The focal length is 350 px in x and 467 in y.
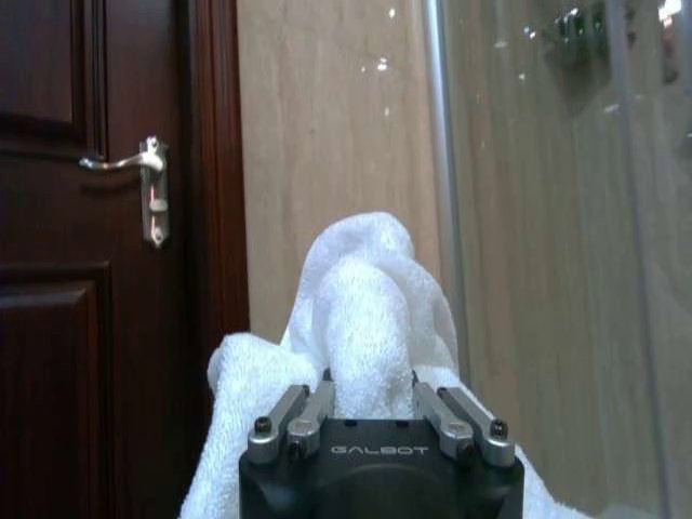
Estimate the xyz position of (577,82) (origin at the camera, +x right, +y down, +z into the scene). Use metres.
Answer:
(0.423, -0.253, 0.655)

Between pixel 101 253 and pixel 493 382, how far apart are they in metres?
0.790

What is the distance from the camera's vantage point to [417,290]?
23.7 centimetres

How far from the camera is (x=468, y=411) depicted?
0.493ft

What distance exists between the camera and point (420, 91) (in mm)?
886

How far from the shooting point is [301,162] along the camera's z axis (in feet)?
2.237

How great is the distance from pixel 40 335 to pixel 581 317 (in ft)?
2.948

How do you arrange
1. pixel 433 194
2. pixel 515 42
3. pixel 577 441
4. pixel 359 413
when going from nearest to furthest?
pixel 359 413 → pixel 577 441 → pixel 515 42 → pixel 433 194

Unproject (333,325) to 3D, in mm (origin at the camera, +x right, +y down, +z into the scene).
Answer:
(-10, 27, 202)

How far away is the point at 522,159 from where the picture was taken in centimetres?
73.8

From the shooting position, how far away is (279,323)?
635 millimetres

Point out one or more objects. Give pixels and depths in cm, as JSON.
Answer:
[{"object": "towel", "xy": [368, 314], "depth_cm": 19.7}]

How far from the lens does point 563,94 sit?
0.674 metres

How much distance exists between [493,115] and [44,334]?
0.891m

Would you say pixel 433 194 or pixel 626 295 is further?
pixel 433 194

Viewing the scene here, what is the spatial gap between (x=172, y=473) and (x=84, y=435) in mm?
140

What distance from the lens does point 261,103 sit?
0.647m

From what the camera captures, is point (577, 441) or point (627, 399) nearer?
point (627, 399)
